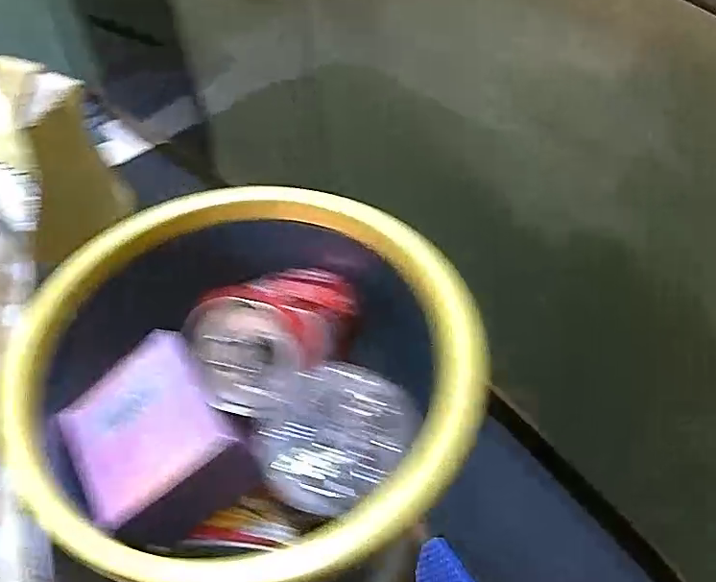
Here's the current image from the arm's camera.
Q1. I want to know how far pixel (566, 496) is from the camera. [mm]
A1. 894 millimetres

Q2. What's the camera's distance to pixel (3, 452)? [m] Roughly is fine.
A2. 0.22 metres

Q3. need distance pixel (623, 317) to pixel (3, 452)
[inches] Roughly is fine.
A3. 25 inches

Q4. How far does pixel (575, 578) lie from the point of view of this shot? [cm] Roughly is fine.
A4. 80 centimetres

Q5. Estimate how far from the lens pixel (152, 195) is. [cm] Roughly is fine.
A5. 145 centimetres

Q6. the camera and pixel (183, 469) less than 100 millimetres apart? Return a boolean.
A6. false

